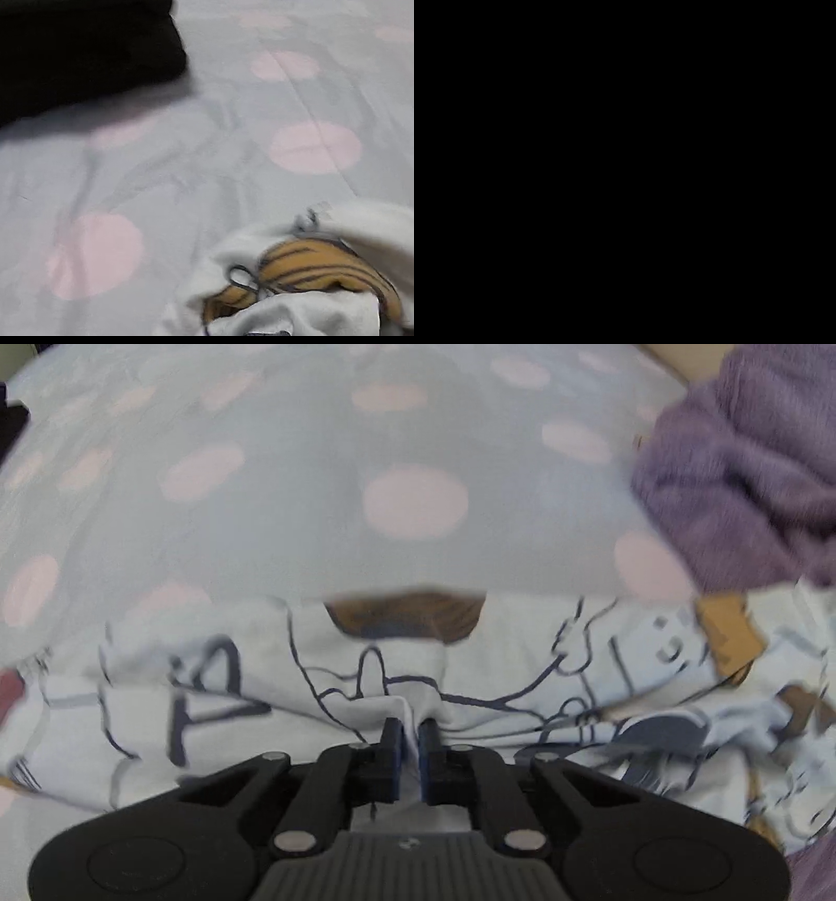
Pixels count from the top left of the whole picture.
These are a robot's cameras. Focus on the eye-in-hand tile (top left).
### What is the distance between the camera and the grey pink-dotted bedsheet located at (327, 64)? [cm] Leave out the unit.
45.4

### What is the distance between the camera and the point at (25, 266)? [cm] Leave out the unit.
28.5

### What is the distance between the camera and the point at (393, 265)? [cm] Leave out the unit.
18.0

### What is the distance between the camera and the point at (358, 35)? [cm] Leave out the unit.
51.9

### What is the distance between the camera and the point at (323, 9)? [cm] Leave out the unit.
60.9

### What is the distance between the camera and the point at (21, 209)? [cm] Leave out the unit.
33.6

